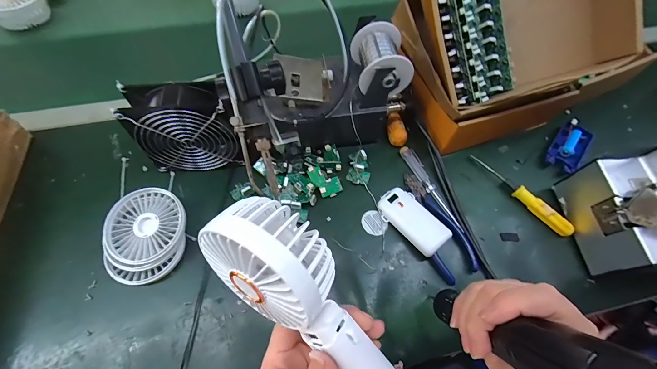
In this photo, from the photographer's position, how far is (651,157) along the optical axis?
0.345 metres

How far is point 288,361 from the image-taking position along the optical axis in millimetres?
229

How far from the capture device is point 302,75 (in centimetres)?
38.3

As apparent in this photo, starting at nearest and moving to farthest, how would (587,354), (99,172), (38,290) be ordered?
(587,354) → (38,290) → (99,172)

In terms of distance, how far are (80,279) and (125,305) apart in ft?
0.225

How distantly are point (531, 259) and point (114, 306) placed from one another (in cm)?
50.5

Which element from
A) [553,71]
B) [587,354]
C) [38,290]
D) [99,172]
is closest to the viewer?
[587,354]

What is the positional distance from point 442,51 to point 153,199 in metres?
0.393

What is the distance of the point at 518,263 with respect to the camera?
1.239 feet

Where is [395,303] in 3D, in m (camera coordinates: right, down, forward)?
(0.079, 0.139, 0.351)

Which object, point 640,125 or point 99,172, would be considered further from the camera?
point 640,125

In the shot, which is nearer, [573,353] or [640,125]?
[573,353]

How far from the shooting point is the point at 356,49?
1.246ft

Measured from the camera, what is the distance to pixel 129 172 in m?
0.417

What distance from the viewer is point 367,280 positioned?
1.169ft

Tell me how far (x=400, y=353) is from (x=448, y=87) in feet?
1.034

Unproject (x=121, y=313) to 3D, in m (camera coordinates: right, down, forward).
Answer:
(-0.231, 0.144, 0.334)

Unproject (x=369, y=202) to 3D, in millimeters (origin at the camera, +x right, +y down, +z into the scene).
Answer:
(55, 25, 405)

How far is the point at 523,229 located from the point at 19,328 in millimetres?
613

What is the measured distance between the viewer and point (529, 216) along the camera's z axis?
0.408 meters

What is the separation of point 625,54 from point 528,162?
16.1 cm

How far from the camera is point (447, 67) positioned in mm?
362
